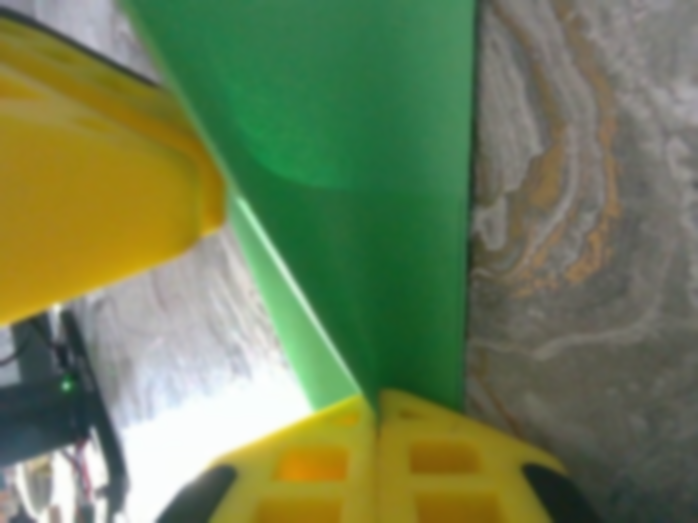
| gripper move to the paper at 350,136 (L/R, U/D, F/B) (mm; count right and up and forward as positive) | [-6, +52, +20] |
